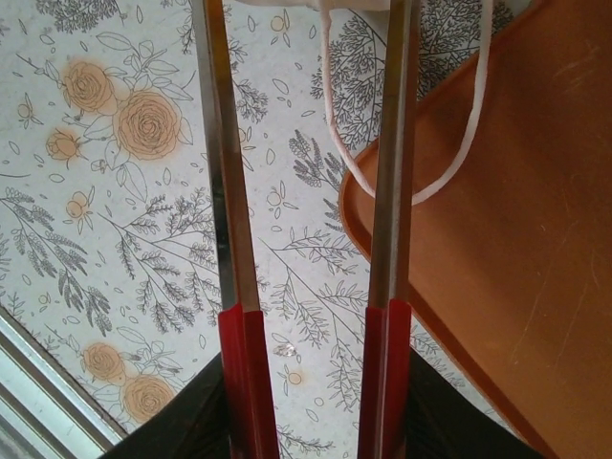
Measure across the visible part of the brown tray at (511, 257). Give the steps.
True span ≈ 22.2 cm
Endpoints: (511, 25), (511, 424)
Apparent span = 424 - 25 = 399 px
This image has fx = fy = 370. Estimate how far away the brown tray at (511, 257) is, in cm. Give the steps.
Distance = focal length · true span / apparent span = 370 · 22.2 / 399 = 20.6 cm
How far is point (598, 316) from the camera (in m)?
0.21
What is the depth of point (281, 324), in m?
0.23
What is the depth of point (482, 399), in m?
0.23
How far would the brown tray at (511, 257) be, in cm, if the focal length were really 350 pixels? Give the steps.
Distance = focal length · true span / apparent span = 350 · 22.2 / 399 = 19.5 cm
